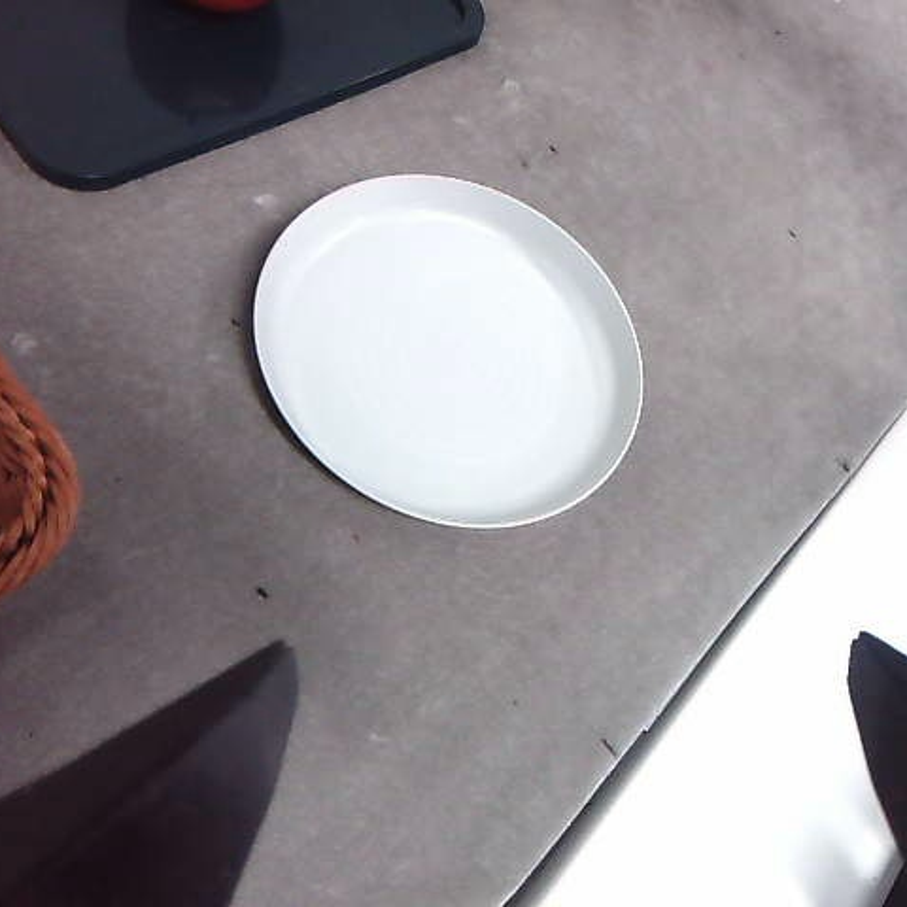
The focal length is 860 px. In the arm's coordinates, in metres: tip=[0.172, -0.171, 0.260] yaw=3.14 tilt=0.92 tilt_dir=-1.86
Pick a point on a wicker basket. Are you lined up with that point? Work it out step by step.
Wicker basket: at (17, 477)
Where the gripper would land if it went straight down: (361, 835)
Offset right in the image ≈ -0.125 m
Offset up in the image ≈ 0.093 m
Image right, in the arm's axes = (cos(yaw), sin(yaw)) = (cos(3.14), sin(3.14)) = (-1.000, 0.002)
Image up, in the arm's axes = (-sin(yaw), cos(yaw)) = (-0.002, -1.000)
Move = offset right × image right + offset up × image up = -0.125 × (-1.000, 0.002) + 0.093 × (-0.002, -1.000) = (0.125, -0.093) m
New position = tip + move = (0.172, -0.171) + (0.125, -0.093) = (0.297, -0.264) m
Length of the move = √(0.125² + (-0.093)²) = 0.156 m
Lined up (within 0.02 m)? 0.156 ≥ 0.02, so no
